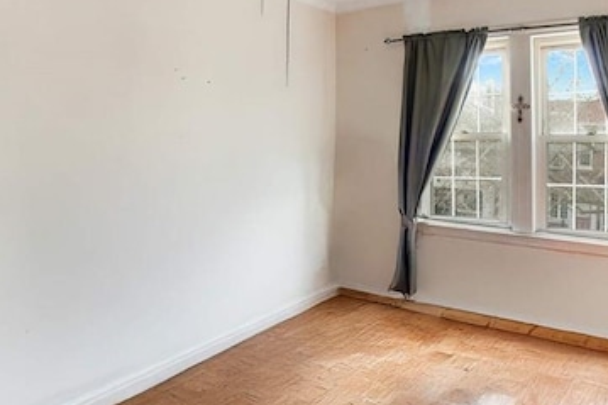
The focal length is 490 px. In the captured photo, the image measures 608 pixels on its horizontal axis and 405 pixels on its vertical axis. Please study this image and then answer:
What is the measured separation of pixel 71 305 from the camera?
2528mm

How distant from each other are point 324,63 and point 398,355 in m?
2.38

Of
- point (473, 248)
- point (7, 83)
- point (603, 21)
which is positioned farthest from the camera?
point (473, 248)

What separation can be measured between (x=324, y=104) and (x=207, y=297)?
1853mm

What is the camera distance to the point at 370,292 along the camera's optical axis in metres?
4.10

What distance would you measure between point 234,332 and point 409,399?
1312mm

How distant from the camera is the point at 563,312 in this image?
3.13 m

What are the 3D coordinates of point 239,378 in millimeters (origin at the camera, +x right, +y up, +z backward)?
(-350, -1012, -2847)

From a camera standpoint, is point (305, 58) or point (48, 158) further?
point (305, 58)

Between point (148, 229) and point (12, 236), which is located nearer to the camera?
point (12, 236)

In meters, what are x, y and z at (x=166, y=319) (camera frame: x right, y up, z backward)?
(-0.77, -0.68, -2.94)

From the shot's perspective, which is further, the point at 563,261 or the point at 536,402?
the point at 563,261

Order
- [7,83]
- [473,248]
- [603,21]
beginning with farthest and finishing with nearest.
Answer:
1. [473,248]
2. [603,21]
3. [7,83]

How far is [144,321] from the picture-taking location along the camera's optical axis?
2.83 meters

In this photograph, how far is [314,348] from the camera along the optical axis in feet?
10.5

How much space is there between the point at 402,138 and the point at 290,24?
1.19 m

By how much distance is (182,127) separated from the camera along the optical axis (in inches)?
117

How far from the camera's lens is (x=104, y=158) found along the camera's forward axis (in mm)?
2625

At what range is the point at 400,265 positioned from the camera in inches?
149

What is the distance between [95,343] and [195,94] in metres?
1.48

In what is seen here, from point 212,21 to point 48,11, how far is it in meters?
0.96

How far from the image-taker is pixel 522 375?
2.65 m

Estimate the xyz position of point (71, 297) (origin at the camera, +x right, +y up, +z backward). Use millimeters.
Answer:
(-1107, -464, -2527)
